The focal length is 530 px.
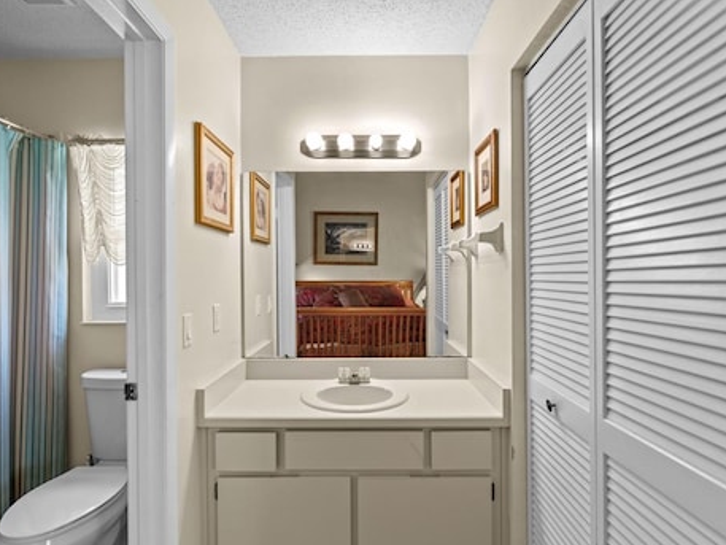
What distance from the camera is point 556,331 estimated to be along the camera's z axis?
160cm

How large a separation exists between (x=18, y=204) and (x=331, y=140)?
1.48 meters

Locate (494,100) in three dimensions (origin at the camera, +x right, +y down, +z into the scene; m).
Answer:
(0.53, -0.69, 2.10)

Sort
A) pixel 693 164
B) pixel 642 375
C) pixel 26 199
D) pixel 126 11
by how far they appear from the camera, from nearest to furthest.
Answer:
pixel 693 164 → pixel 642 375 → pixel 126 11 → pixel 26 199

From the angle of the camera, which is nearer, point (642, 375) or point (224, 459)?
point (642, 375)

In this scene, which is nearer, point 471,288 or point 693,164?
point 693,164

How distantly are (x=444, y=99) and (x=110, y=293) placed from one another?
6.43ft

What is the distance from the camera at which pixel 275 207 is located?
2621mm

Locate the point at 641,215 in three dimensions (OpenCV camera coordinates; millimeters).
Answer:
(581, -120, 1101)

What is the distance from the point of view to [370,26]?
7.30ft

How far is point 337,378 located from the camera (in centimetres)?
258

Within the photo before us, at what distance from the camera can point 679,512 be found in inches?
39.1

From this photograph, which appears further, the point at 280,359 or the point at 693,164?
the point at 280,359

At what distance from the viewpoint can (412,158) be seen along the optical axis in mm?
2585

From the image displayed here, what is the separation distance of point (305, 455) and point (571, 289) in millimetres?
1140

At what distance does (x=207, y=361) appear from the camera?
2047 mm

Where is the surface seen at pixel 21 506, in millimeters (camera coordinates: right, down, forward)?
(-1277, 871, 1974)

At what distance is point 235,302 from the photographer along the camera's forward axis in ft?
8.08

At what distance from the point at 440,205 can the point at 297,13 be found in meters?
1.09

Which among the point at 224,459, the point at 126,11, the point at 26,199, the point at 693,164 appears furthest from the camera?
the point at 26,199

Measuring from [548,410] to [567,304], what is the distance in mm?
361

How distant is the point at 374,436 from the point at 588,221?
112 cm

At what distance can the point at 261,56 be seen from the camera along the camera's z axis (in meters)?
2.54
